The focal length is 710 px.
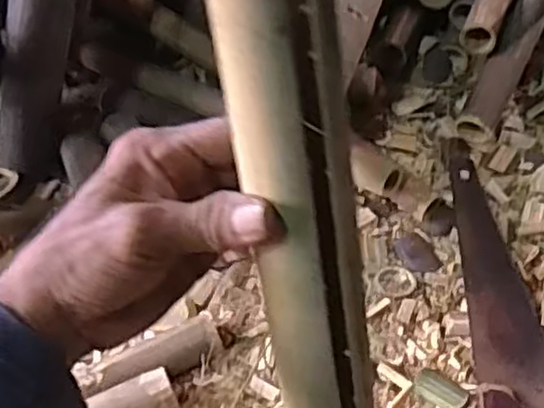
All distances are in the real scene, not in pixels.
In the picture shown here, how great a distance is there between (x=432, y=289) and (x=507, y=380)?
15.0cm

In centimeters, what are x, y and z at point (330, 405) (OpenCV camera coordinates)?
(3.3, 11.1, 38.6)

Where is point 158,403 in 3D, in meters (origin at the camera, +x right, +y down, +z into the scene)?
(-0.111, 0.204, 0.748)

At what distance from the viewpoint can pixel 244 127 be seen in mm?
319

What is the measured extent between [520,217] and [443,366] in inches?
9.89

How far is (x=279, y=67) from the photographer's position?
293 mm

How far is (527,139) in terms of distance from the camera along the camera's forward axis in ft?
3.315

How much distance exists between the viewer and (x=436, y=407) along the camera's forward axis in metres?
0.755

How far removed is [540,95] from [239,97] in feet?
2.947

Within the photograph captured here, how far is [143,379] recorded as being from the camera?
2.457 ft

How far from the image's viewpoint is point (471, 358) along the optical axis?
2.577ft

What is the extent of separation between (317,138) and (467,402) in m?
0.534

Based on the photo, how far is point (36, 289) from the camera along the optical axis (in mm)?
336

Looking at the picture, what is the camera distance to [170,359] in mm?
789

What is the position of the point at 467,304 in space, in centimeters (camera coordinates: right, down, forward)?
(23.8, 12.2, 83.3)

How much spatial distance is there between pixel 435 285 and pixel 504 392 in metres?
0.172

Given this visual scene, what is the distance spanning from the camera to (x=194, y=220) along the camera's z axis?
33.3cm
